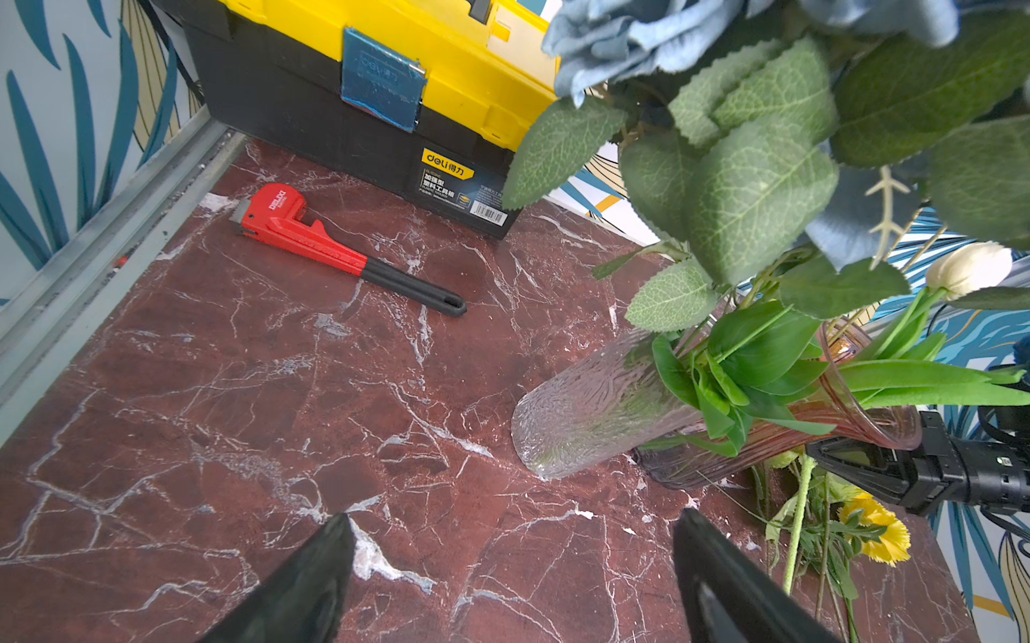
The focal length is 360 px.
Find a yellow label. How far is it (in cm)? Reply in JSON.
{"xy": [447, 164], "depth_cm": 37.9}
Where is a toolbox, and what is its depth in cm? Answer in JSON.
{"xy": [311, 106], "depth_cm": 34.2}
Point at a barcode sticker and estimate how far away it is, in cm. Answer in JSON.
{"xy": [488, 212], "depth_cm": 42.5}
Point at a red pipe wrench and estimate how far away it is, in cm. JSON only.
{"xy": [301, 233], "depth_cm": 34.2}
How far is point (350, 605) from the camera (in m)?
0.252
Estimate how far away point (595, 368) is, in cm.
26.2
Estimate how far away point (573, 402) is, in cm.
27.6
